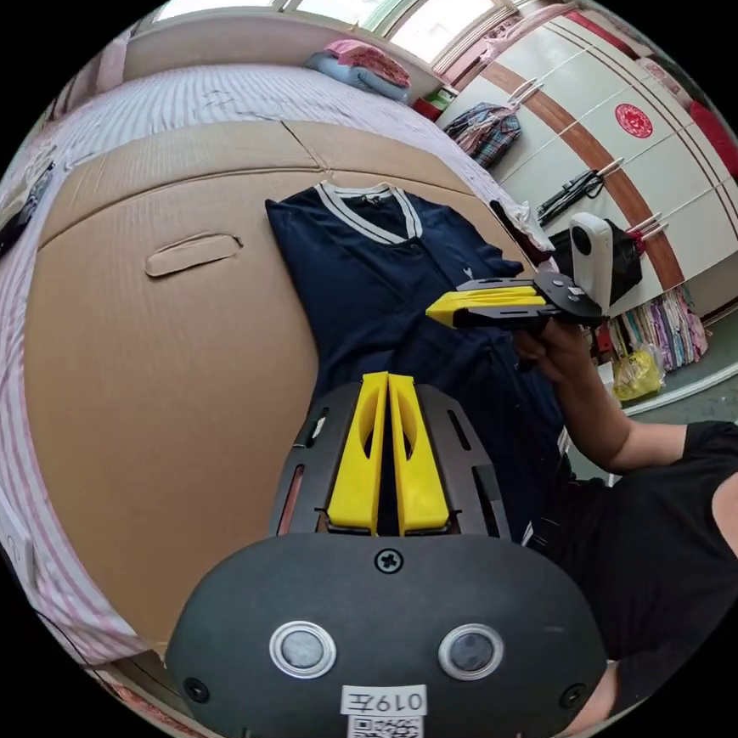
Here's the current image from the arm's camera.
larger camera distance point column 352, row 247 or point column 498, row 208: point column 498, row 208
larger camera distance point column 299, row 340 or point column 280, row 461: point column 299, row 340
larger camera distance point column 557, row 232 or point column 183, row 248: point column 557, row 232
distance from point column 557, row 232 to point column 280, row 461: 3153 millimetres
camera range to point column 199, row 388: 235 millimetres
